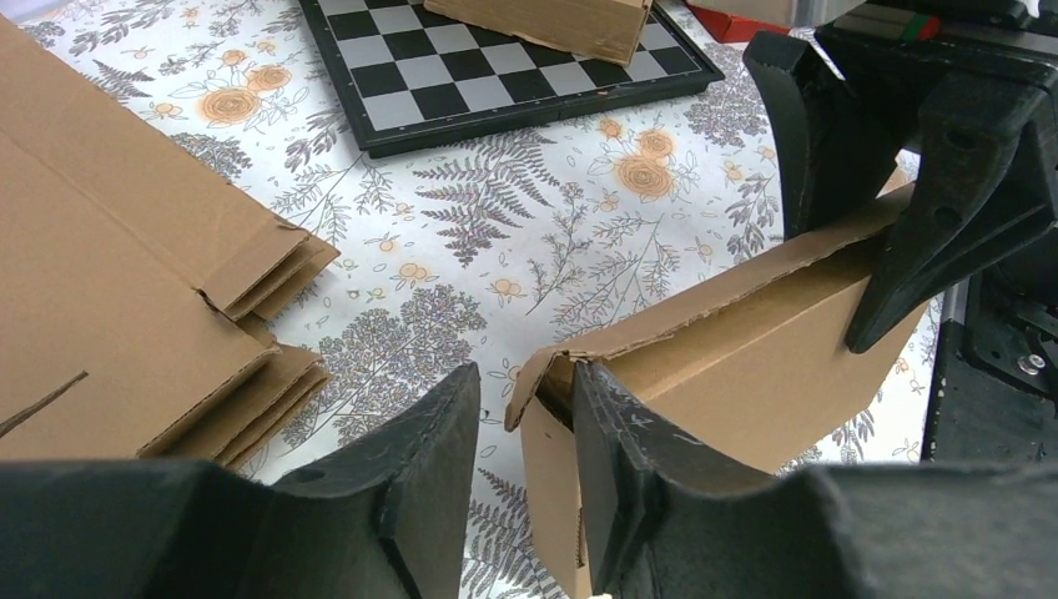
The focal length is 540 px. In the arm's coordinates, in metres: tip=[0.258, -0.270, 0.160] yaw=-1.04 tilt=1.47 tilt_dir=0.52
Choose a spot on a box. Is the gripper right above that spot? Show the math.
Box: pixel (732, 356)
Going straight down, the gripper lands at: (518, 391)
Offset right in the picture ≈ 0.067 m
Offset up in the picture ≈ 0.014 m
Picture right, in the arm's axes = (cos(yaw), sin(yaw)) = (cos(-1.04), sin(-1.04)) = (0.506, -0.862)
Picture up, in the arm's axes = (-sin(yaw), cos(yaw)) = (0.862, 0.506)
Move = offset right × picture right + offset up × picture up = 0.067 × (0.506, -0.862) + 0.014 × (0.862, 0.506) = (0.046, -0.051) m
Target = tip + move = (0.258, -0.270) + (0.046, -0.051) = (0.304, -0.321) m
Length of the move = √(0.046² + (-0.051)²) = 0.069 m
Lined up (within 0.02 m)? 0.069 ≥ 0.02, so no
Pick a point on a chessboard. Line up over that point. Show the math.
Chessboard: pixel (442, 81)
Going straight down, the gripper lands at: (518, 391)
Offset right in the picture ≈ -0.052 m
Offset up in the picture ≈ 0.300 m
Picture right, in the arm's axes = (cos(yaw), sin(yaw)) = (cos(-1.04), sin(-1.04)) = (0.506, -0.862)
Picture up, in the arm's axes = (-sin(yaw), cos(yaw)) = (0.862, 0.506)
Move = offset right × picture right + offset up × picture up = -0.052 × (0.506, -0.862) + 0.300 × (0.862, 0.506) = (0.232, 0.197) m
Target = tip + move = (0.258, -0.270) + (0.232, 0.197) = (0.490, -0.073) m
Length of the move = √(0.232² + 0.197²) = 0.304 m
Lined up before moving (within 0.02 m)? 0.304 ≥ 0.02, so no
